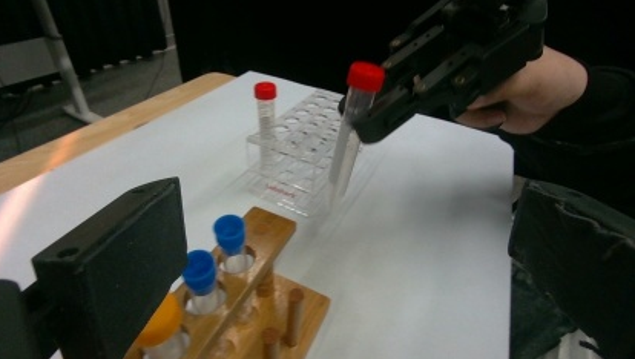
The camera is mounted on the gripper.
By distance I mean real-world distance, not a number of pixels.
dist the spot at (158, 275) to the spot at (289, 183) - 29.4cm
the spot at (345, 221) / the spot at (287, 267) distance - 8.6cm
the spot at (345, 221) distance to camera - 35.7cm
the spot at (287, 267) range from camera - 30.4cm
